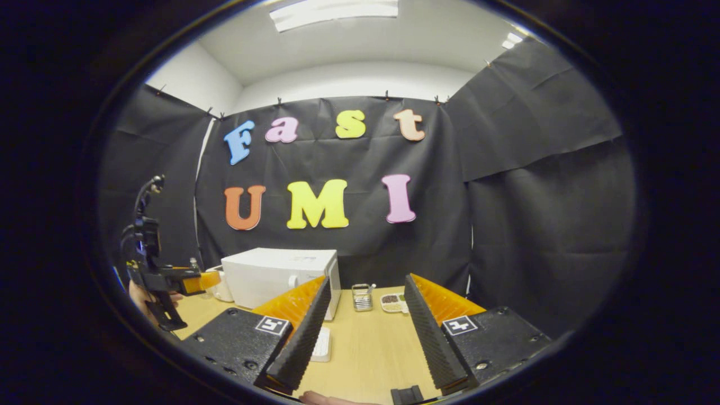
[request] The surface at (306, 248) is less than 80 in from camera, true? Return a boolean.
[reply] True
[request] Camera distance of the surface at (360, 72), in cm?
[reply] Approximately 150.3 cm.
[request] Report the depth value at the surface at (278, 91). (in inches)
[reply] Approximately 58.3 in.
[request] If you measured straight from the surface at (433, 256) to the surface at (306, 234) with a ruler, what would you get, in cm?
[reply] Approximately 76.8 cm.
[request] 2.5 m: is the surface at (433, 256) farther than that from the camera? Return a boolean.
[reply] False
